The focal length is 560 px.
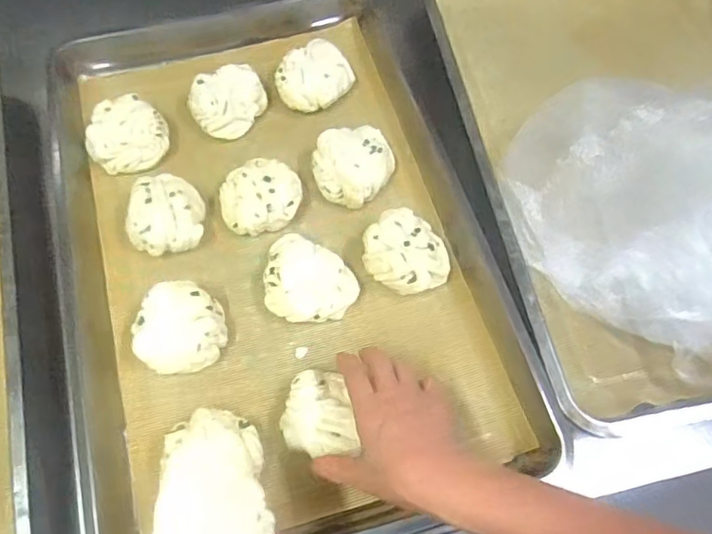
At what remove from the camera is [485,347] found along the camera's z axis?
0.541 meters

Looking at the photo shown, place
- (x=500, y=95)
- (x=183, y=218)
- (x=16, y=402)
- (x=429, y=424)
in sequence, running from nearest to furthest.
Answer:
1. (x=429, y=424)
2. (x=16, y=402)
3. (x=183, y=218)
4. (x=500, y=95)

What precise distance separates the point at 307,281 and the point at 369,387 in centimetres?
13.5

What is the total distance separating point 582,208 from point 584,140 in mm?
69

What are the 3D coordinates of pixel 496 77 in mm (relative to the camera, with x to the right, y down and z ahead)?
(169, -230, 699)

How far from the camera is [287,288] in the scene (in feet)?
1.751

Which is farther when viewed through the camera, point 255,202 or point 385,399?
point 255,202

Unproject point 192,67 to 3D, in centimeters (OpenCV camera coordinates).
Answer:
(-20.1, -24.5, 68.3)

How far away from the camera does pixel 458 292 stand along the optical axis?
22.05 inches

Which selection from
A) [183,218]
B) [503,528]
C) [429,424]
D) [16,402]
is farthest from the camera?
[183,218]

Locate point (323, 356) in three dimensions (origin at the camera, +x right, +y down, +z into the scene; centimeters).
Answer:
(-3.2, 8.7, 54.4)

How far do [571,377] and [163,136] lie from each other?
49.9cm

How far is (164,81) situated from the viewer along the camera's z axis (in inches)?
26.48

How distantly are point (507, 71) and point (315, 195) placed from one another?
294mm

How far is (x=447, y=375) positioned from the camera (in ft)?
1.770

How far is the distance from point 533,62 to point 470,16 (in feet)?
0.325

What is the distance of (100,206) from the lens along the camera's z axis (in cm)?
60.1

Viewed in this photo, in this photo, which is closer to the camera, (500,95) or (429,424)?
(429,424)

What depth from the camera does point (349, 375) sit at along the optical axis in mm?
461

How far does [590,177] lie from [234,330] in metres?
0.383

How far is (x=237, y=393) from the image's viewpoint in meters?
0.527

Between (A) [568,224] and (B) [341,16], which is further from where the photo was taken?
(B) [341,16]

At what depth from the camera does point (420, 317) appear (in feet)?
1.830
